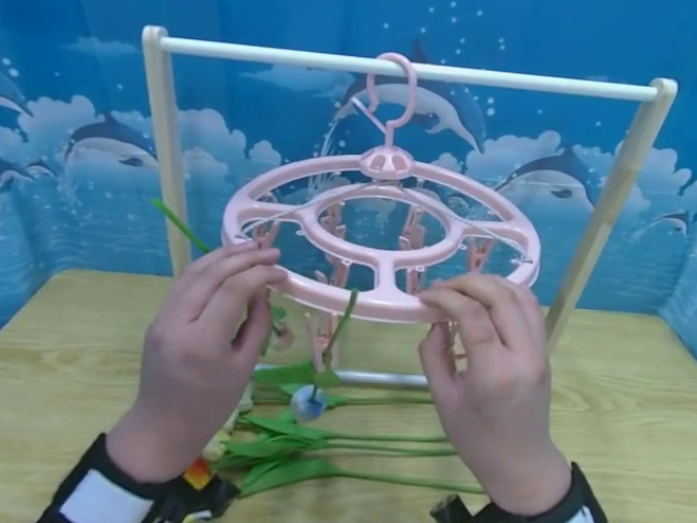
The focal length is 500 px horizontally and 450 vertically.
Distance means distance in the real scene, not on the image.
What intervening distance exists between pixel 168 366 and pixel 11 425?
38.8 centimetres

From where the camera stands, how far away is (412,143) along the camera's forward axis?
0.626m

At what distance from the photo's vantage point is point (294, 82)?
0.579 meters

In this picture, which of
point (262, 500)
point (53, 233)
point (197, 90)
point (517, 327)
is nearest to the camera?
point (517, 327)

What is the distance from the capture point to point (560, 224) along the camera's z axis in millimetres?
714

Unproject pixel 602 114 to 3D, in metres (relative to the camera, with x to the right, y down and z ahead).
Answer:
(0.307, -0.196, 0.580)

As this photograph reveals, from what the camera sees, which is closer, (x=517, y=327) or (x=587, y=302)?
(x=517, y=327)

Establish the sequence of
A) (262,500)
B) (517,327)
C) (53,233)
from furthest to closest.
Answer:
(53,233) > (262,500) > (517,327)

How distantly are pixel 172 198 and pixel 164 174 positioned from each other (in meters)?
0.029

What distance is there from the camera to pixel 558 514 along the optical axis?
0.337 meters

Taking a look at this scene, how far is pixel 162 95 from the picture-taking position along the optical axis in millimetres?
424

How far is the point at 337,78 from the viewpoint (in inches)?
22.71

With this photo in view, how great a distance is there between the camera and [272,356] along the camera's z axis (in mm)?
589

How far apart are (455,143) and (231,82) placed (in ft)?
0.949

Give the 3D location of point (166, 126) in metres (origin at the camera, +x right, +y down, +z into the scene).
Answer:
(-0.162, -0.133, 0.443)

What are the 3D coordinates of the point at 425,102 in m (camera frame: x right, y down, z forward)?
(0.093, -0.213, 0.587)

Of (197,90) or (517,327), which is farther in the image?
(197,90)

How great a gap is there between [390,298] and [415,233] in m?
0.219

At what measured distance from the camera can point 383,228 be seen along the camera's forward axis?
725mm

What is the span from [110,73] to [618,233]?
2.345 feet

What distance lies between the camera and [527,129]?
600mm

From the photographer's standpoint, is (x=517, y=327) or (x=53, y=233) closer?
(x=517, y=327)

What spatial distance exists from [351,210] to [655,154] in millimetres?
402
